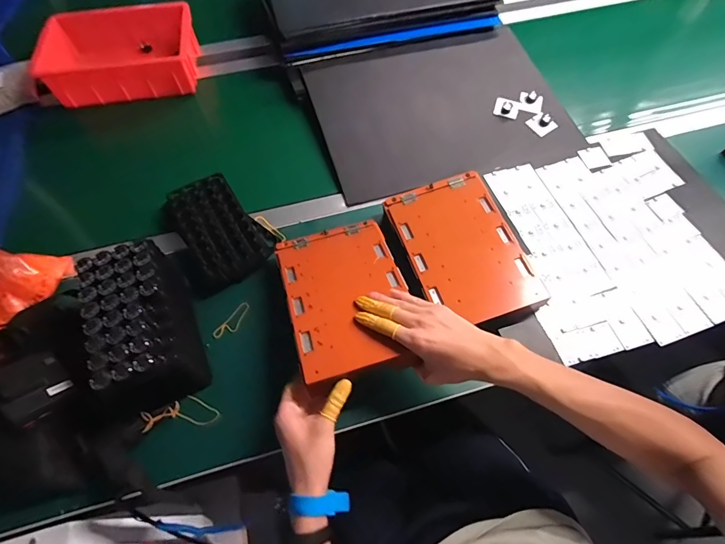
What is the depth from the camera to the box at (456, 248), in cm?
62.4
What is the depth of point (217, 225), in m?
0.639
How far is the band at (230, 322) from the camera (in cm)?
60.3
